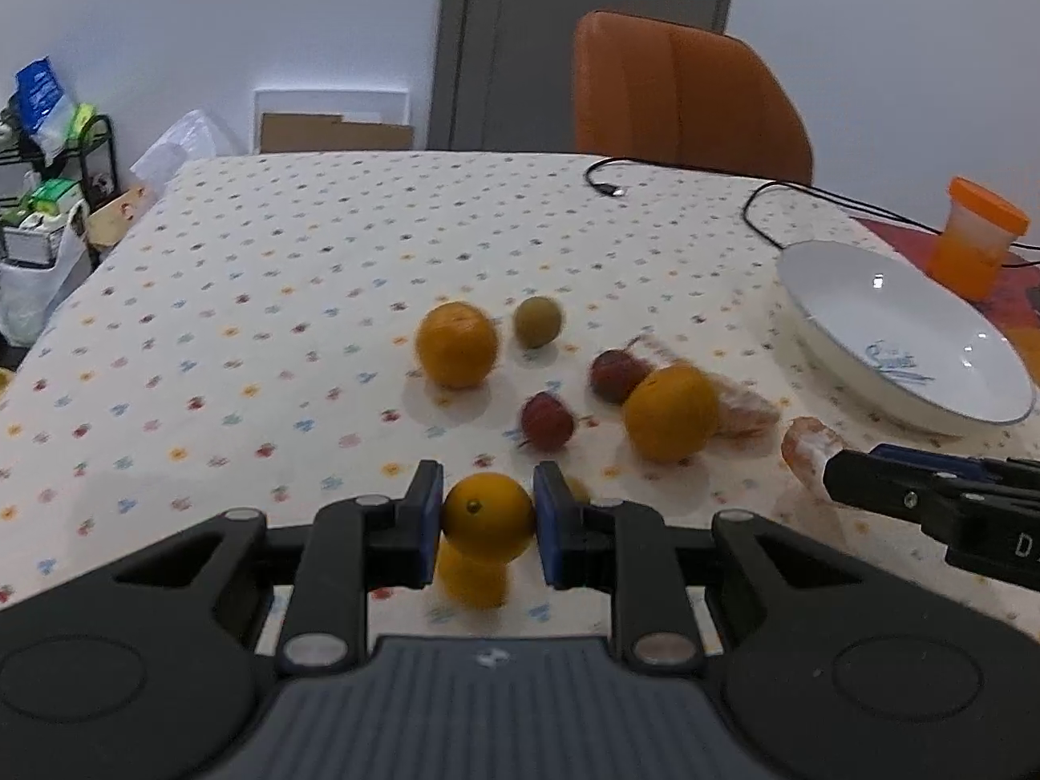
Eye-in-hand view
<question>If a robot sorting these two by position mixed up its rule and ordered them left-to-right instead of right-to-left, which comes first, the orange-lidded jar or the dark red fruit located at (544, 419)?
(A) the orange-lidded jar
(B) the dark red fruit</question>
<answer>B</answer>
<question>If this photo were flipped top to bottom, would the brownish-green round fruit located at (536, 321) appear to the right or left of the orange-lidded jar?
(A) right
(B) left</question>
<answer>B</answer>
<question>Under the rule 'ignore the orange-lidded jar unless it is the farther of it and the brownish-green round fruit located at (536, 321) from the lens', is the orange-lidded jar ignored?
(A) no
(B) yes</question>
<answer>A</answer>
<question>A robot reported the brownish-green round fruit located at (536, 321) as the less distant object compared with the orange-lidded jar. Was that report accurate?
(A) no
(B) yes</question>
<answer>B</answer>
